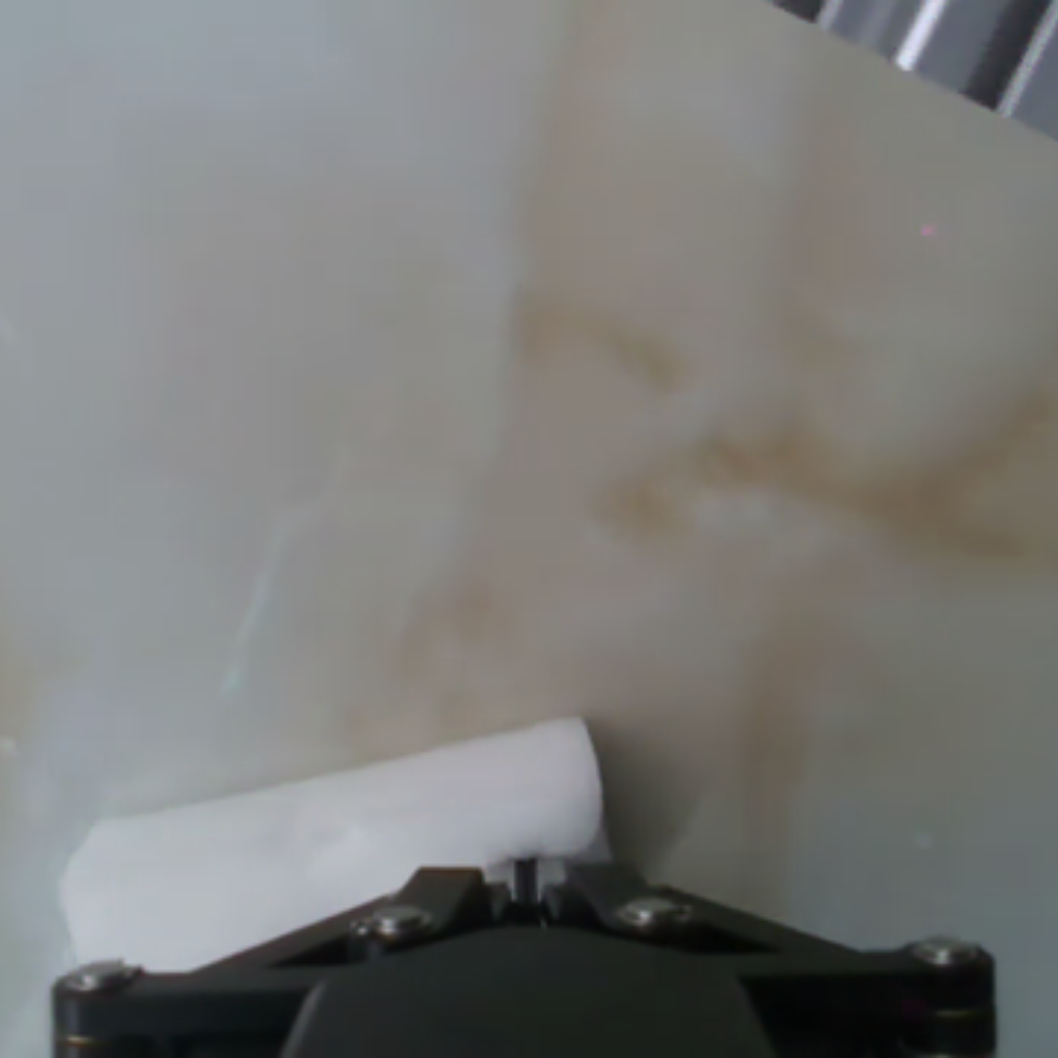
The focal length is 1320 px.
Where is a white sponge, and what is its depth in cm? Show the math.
Position in the image: (195, 880)
Edge pixels: (67, 913), (600, 794)
Apparent size = sqrt((600 - 67)^2 + (913 - 794)^2) = 546 px
Actual size ≈ 9.5 cm
Depth = focal length * actual size / apparent size = 1320 * 9.5 / 546 = 23.0 cm
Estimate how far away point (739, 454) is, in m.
0.266
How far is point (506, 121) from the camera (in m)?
0.254
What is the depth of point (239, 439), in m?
0.259
